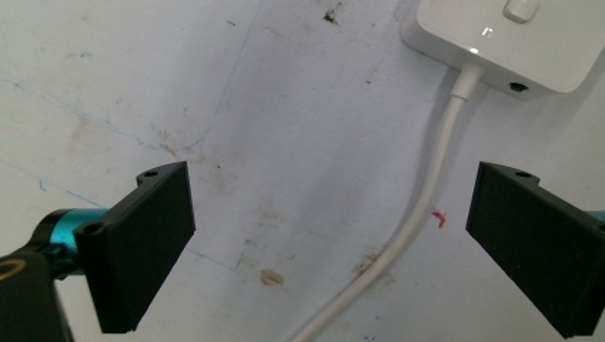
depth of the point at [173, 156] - 0.20 m
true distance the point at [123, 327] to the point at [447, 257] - 0.18 m
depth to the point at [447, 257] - 0.19 m
